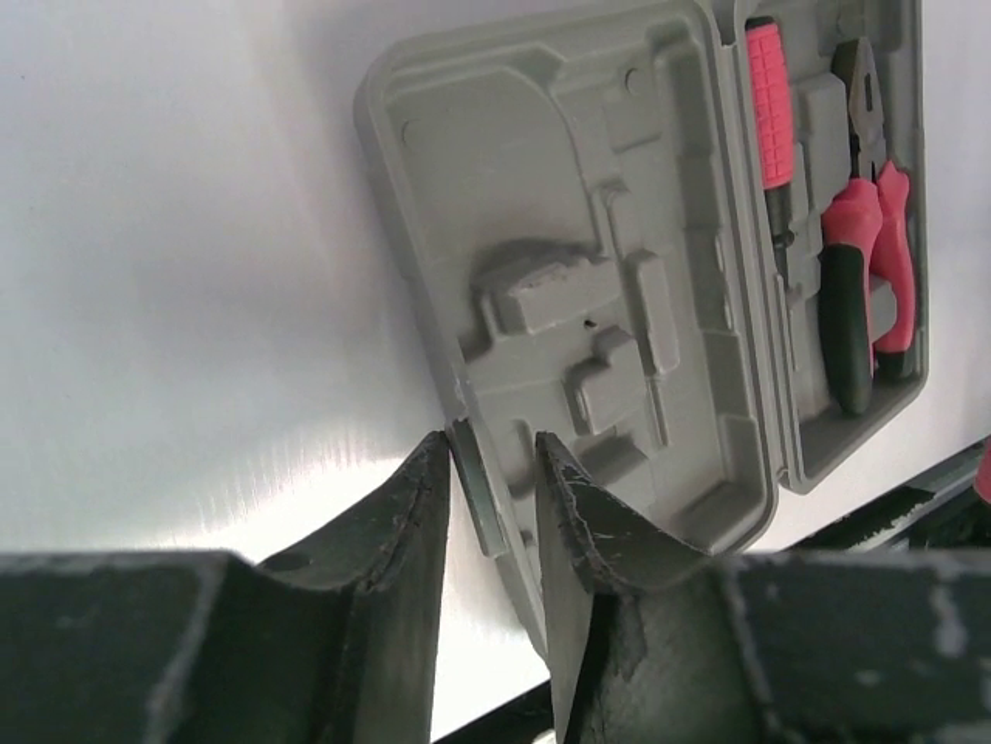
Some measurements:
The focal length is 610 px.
Question: jaws left of the red-handled screwdriver at 765,50?
Answer: yes

Question: Along the horizontal axis, is the grey case at 565,169 right of the end effector?
Answer: yes

Question: Does a forward move of 40 mm leave the gripper's fingertips short of the grey case at 565,169?
Answer: yes

